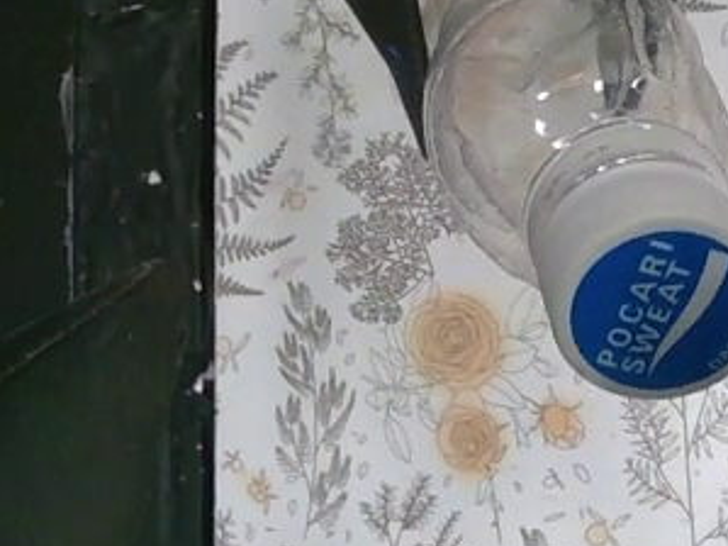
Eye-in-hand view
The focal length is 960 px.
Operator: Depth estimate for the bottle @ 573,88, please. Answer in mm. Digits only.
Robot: 156
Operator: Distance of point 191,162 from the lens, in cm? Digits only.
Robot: 43.7
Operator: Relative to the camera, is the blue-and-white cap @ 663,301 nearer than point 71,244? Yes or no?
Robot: Yes
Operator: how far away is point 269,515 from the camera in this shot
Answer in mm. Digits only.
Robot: 438
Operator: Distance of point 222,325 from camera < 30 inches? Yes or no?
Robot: Yes
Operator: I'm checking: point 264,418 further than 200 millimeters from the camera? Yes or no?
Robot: Yes
